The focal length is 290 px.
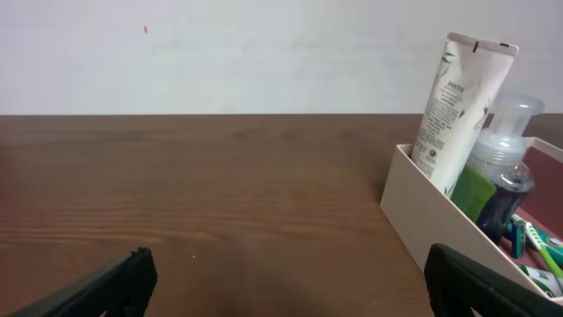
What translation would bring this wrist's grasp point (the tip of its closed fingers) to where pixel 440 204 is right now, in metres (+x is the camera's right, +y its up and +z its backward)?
(0.139, -0.006, -0.156)

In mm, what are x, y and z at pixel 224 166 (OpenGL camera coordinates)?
(-92, -12, -444)

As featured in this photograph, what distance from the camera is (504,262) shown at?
0.620ft

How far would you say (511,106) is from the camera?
9.64 inches

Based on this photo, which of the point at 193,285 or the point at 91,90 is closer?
the point at 193,285

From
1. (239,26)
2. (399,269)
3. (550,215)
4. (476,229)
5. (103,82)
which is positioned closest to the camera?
(476,229)

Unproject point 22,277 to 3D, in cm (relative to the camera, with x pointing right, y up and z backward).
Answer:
(-25.2, -11.4, -27.2)

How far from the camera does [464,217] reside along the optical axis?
223 millimetres

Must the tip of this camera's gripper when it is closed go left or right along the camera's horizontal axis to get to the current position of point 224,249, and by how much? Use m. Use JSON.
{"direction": "left", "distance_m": 0.063}

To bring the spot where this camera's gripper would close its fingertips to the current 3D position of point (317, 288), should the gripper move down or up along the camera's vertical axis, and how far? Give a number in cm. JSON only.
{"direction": "down", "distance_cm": 8.9}

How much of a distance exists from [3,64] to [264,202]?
57.1cm

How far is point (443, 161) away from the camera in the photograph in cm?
27.4

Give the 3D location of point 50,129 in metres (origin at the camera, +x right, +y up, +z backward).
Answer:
(-0.445, 0.058, -0.538)

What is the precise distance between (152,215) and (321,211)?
0.21 metres

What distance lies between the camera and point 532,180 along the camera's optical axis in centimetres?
26.6

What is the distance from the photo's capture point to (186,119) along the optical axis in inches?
23.19

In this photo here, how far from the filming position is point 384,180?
423mm

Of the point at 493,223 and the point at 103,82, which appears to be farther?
the point at 103,82

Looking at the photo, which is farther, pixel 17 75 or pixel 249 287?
pixel 17 75

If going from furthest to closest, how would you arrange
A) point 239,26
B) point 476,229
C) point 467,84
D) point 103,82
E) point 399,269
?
point 103,82 → point 239,26 → point 399,269 → point 467,84 → point 476,229

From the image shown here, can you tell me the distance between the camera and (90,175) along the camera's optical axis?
16.31 inches

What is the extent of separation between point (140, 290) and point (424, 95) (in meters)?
0.66

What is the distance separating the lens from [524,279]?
176mm

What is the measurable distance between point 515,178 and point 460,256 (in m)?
0.24

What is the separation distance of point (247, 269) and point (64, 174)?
1.064 ft

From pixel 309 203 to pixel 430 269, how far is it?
28.4 centimetres

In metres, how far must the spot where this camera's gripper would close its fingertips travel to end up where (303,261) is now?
0.22
